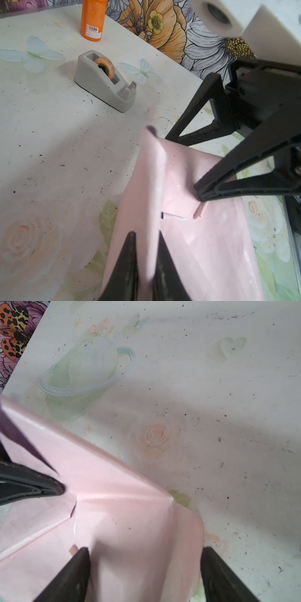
Distance the end effector must still advance to come level with the paper located at <210, 247>?
=> 0.010 metres forward.
What two moves in the plane perpendicular to the gripper's axis would put the TCP in line with the paper located at <210, 247>?
=> Go 0.045 metres right and 0.020 metres down.
